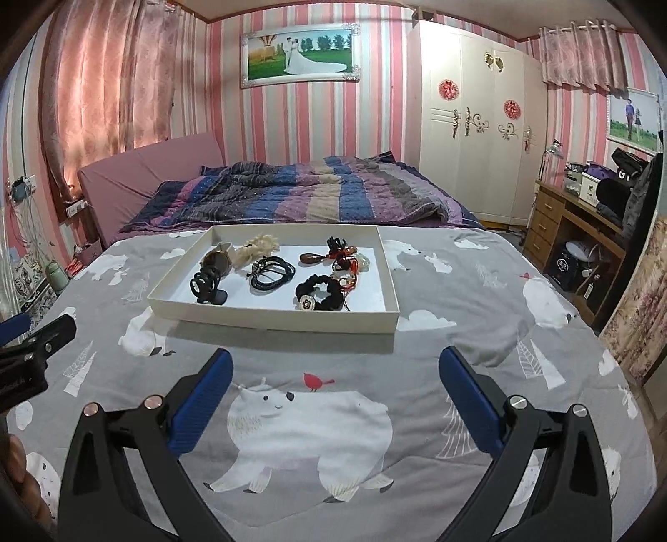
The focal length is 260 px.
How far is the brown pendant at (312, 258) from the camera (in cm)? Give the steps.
Actual size ~ 4.2 cm
Endpoints: (299, 258), (324, 258)
Size in the image = 324 - 299 = 25 px
Distance = focal length * actual size / size in the image = 260 * 4.2 / 25 = 43.7 cm
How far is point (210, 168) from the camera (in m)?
2.260
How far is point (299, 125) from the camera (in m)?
2.568
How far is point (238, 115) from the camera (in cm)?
246.4
